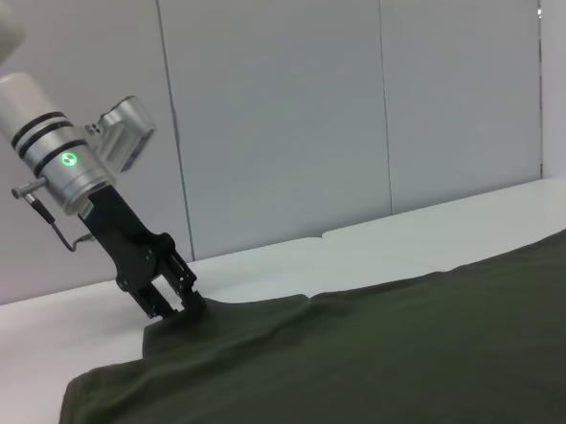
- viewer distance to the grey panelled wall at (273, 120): 917 millimetres
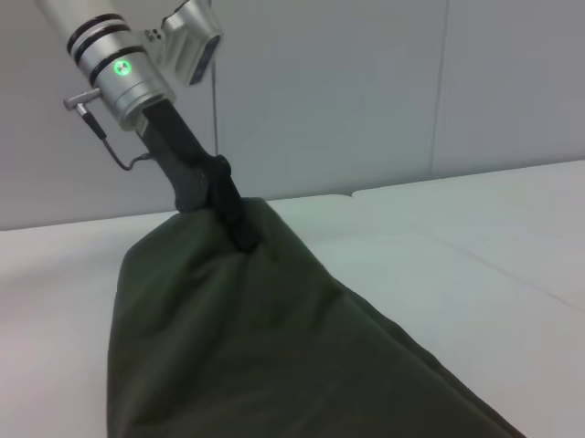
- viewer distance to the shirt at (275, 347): 420 millimetres
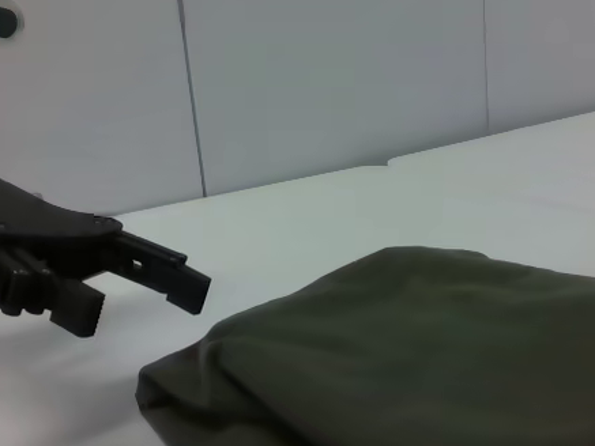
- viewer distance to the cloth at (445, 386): 402 millimetres
